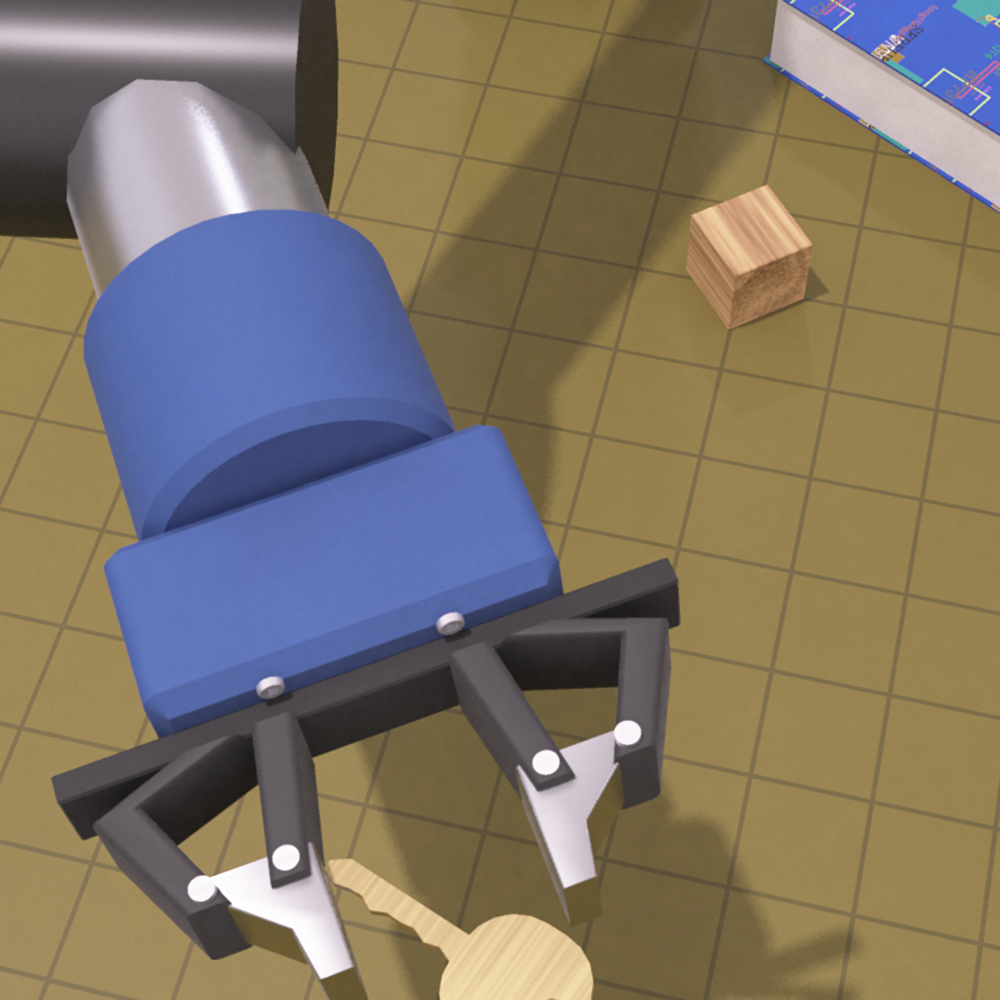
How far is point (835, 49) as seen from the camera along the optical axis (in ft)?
2.221

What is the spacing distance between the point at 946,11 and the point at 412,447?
1.170 ft

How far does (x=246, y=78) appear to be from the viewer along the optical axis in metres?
0.435

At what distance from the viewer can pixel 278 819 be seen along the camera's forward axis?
0.354m

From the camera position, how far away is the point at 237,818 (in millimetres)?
558

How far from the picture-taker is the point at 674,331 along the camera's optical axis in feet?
2.114

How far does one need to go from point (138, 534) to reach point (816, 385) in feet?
0.961

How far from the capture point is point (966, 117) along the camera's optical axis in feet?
2.140

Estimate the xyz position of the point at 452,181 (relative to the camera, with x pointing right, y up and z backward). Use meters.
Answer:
(-0.016, 0.105, -0.679)

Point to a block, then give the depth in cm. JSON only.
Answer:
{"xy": [748, 256], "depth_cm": 62.5}

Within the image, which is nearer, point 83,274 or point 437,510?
point 437,510

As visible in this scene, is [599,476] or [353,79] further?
[353,79]

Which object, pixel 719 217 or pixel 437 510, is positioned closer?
pixel 437 510

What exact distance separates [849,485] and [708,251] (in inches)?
3.34

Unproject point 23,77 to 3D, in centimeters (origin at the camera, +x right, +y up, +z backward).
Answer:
(-10.1, 8.9, -43.8)

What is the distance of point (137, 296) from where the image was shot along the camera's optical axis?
40.1cm

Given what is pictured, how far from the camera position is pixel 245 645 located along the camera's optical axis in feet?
1.209

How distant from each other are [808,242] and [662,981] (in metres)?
0.230
